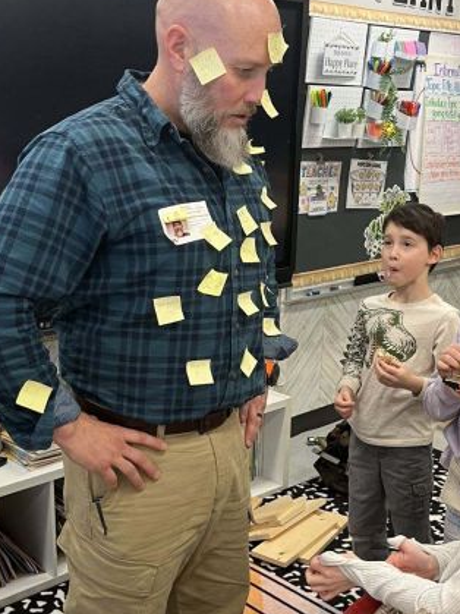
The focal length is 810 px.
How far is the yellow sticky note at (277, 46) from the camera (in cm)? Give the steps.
Endpoints: (276, 32), (279, 63)
Real size ~ 5.6 cm
Size in the image = sqrt((279 - 276)**2 + (63 - 32)**2) = 31 px
Depth = focal length * real size / size in the image = 810 * 5.6 / 31 = 146.3 cm
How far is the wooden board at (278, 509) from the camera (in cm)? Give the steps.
Endpoints: (252, 521), (306, 501)
Real size ~ 22.6 cm
Size in the image = sqrt((306 - 252)**2 + (521 - 501)**2) = 58 px
Depth = focal length * real size / size in the image = 810 * 22.6 / 58 = 315.6 cm
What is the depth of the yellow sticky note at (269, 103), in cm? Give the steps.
Endpoints: (263, 91), (276, 118)
Real size ~ 5.8 cm
Size in the image = sqrt((276 - 263)**2 + (118 - 91)**2) = 30 px
Depth = focal length * real size / size in the image = 810 * 5.8 / 30 = 156.6 cm
